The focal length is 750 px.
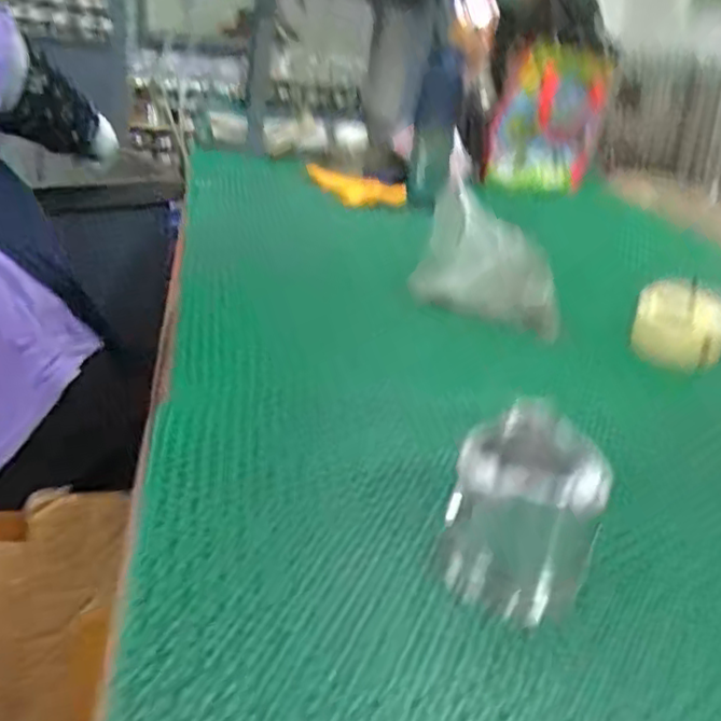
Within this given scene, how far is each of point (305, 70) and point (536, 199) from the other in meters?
0.969

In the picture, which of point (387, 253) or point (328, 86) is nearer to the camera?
point (387, 253)

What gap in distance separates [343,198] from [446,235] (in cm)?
50.3

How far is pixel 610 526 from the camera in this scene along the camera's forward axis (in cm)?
74.5

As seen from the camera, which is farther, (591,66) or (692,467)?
(591,66)

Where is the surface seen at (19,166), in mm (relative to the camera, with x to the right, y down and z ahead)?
(-495, -282, 1079)

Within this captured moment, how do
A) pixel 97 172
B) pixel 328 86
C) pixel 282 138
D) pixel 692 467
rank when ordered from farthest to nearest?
1. pixel 328 86
2. pixel 282 138
3. pixel 97 172
4. pixel 692 467

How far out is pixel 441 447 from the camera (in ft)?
1.904

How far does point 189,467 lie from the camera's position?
0.549 m

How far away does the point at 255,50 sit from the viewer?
78.09 inches

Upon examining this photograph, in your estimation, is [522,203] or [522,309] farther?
[522,203]

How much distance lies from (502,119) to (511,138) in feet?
0.134

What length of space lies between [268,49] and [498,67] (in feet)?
2.128

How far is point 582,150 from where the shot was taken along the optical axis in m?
1.508

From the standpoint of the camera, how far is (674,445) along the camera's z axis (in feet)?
2.776

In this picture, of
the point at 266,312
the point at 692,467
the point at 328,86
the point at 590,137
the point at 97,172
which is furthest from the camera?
the point at 328,86

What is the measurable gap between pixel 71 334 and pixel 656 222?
1.142 meters

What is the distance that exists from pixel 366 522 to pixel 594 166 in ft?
4.207

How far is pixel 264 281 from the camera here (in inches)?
50.38

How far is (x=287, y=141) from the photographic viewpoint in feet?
5.737

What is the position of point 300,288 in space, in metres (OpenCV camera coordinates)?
(-0.105, -0.126, 1.304)

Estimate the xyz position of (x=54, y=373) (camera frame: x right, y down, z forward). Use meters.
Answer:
(-0.374, 0.016, 0.912)

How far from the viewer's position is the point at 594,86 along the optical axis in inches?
54.12
